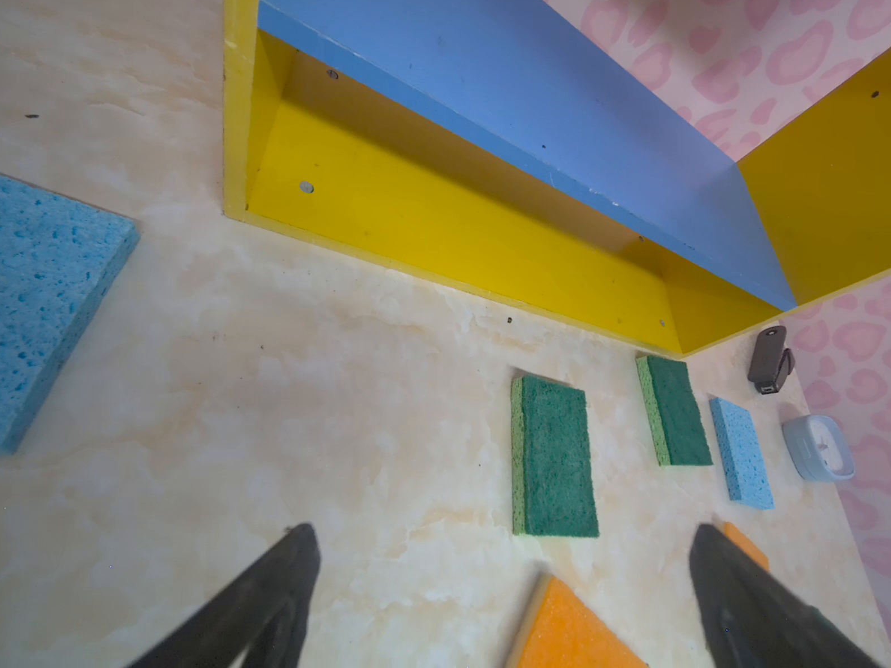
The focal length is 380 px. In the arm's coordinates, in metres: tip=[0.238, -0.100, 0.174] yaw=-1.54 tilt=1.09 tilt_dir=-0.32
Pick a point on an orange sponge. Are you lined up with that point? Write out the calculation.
Orange sponge: pixel (565, 636)
Spot straight below the gripper: (334, 556)
Offset right in the image ≈ 0.154 m
Offset up in the image ≈ -0.044 m
Image right, in the arm's axes = (cos(yaw), sin(yaw)) = (cos(-1.54), sin(-1.54)) = (0.031, -1.000)
Image up, in the arm's axes = (-sin(yaw), cos(yaw)) = (1.000, 0.031)
Move = offset right × image right + offset up × image up = 0.154 × (0.031, -1.000) + (-0.044) × (1.000, 0.031) = (-0.039, -0.155) m
New position = tip + move = (0.238, -0.100) + (-0.039, -0.155) = (0.199, -0.255) m
Length of the move = √((-0.039)² + (-0.155)²) = 0.160 m
Lined up (within 0.02 m)? 0.160 ≥ 0.02, so no
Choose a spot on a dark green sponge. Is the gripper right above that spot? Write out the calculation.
Dark green sponge: pixel (550, 437)
Spot straight below the gripper: (334, 556)
Offset right in the image ≈ 0.151 m
Offset up in the image ≈ 0.080 m
Image right, in the arm's axes = (cos(yaw), sin(yaw)) = (cos(-1.54), sin(-1.54)) = (0.031, -1.000)
Image up, in the arm's axes = (-sin(yaw), cos(yaw)) = (1.000, 0.031)
Move = offset right × image right + offset up × image up = 0.151 × (0.031, -1.000) + 0.080 × (1.000, 0.031) = (0.085, -0.149) m
New position = tip + move = (0.238, -0.100) + (0.085, -0.149) = (0.323, -0.249) m
Length of the move = √(0.085² + (-0.149)²) = 0.172 m
Lined up (within 0.02 m)? 0.172 ≥ 0.02, so no
